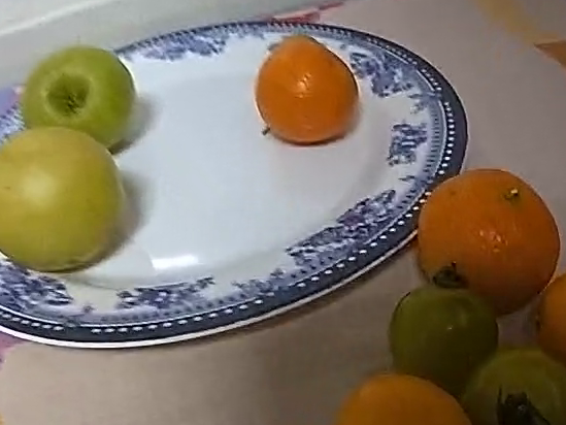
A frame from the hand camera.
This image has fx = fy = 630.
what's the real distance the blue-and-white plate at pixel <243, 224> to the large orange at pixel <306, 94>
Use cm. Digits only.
5.6
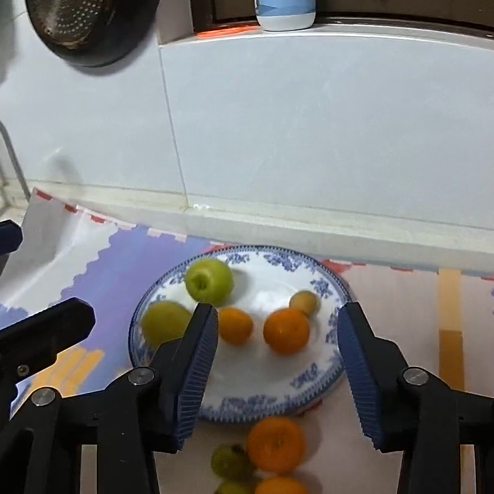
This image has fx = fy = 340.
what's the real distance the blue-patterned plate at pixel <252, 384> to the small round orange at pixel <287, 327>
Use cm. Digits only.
5.8
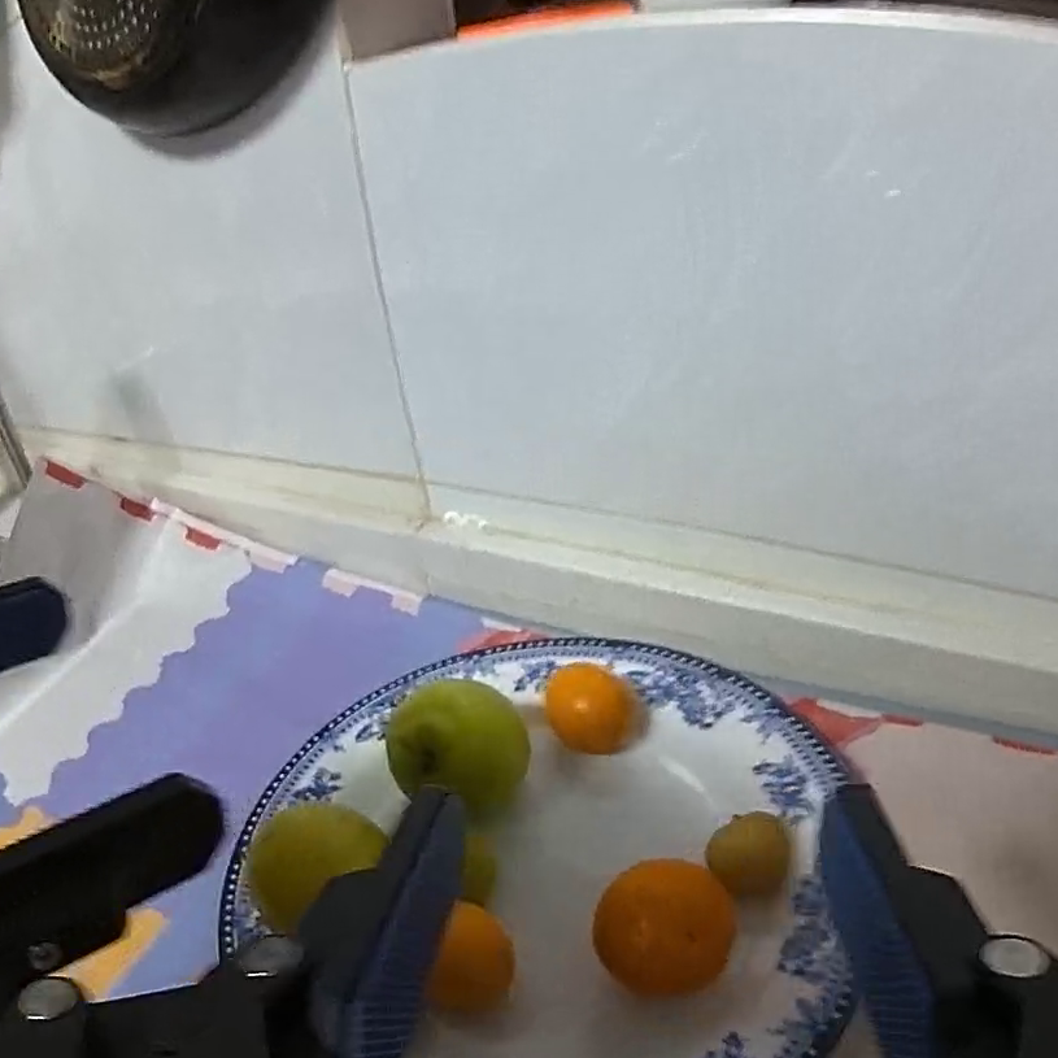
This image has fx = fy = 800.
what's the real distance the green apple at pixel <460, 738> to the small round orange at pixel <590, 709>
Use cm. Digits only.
5.4
